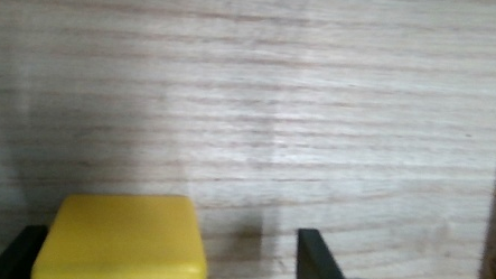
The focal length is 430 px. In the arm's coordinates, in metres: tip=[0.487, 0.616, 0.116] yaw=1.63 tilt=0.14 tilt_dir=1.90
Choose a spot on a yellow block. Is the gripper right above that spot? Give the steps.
Yellow block: at (119, 277)
Where the gripper would land: (176, 240)
Gap right in the image ~ -0.019 m
Gap up in the image ~ 0.010 m (measured parallel to the ground, though from here the point appears below the landing spot)
Image right, in the arm's axes = (cos(yaw), sin(yaw)) = (cos(1.63), sin(1.63)) = (-0.059, 0.998)
Image up, in the arm's axes = (-sin(yaw), cos(yaw)) = (-0.998, -0.059)
Move = gap right * image right + gap up * image up = -0.019 * (-0.059, 0.998) + 0.010 * (-0.998, -0.059) = (-0.009, -0.020) m
Goal = tip + move = (0.487, 0.616) + (-0.009, -0.020) = (0.478, 0.596) m
Distance to move = sqrt((-0.009)**2 + (-0.020)**2) = 0.022 m
Lined up (within 0.02 m)? 0.022 >= 0.02, so no
